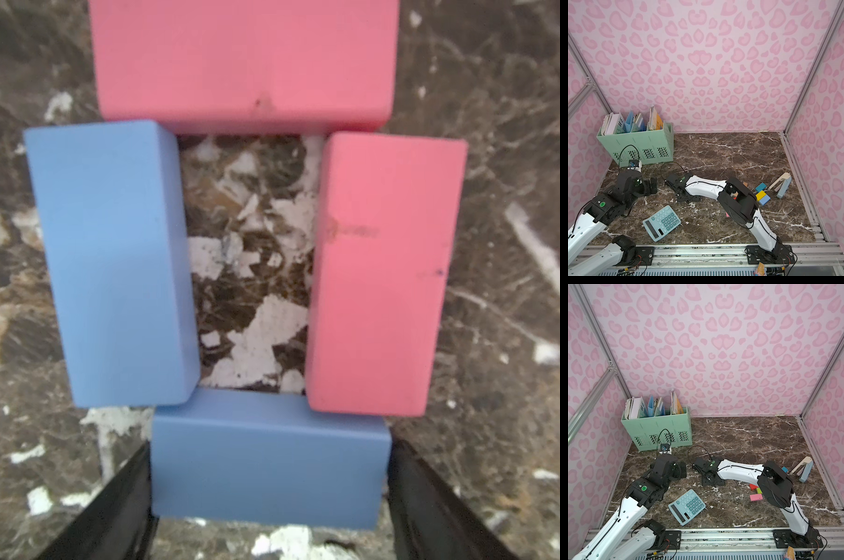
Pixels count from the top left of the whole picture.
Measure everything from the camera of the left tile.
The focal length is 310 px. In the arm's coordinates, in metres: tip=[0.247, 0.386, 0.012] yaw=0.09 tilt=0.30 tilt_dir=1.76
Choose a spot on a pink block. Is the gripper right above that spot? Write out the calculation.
Pink block: pixel (384, 277)
Spot straight below the gripper: (275, 460)
Error right in the image ~ 0.024 m
Error up in the image ~ 0.054 m
Image right, in the arm's axes = (cos(yaw), sin(yaw)) = (cos(0.09), sin(0.09)) = (0.996, 0.090)
Image up, in the arm's axes = (-sin(yaw), cos(yaw)) = (-0.090, 0.996)
Move = error right * image right + error up * image up = 0.024 * (0.996, 0.090) + 0.054 * (-0.090, 0.996) = (0.019, 0.056) m
Goal = tip + move = (0.247, 0.386) + (0.019, 0.056) = (0.266, 0.442) m
Distance to move = sqrt(0.019**2 + 0.056**2) = 0.059 m
Lined up (within 0.02 m)? 0.059 >= 0.02, so no
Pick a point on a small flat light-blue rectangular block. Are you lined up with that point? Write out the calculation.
Small flat light-blue rectangular block: pixel (267, 480)
Spot straight below the gripper: (275, 460)
Error right in the image ~ -0.001 m
Error up in the image ~ 0.006 m, ignoring height (the point only appears below the landing spot because of the viewpoint)
Image right, in the arm's axes = (cos(yaw), sin(yaw)) = (cos(0.09), sin(0.09)) = (0.996, 0.090)
Image up, in the arm's axes = (-sin(yaw), cos(yaw)) = (-0.090, 0.996)
Move = error right * image right + error up * image up = -0.001 * (0.996, 0.090) + 0.006 * (-0.090, 0.996) = (-0.002, 0.006) m
Goal = tip + move = (0.247, 0.386) + (-0.002, 0.006) = (0.245, 0.392) m
Distance to move = sqrt((-0.002)**2 + 0.006**2) = 0.006 m
Lined up (within 0.02 m)? 0.006 < 0.02, so yes
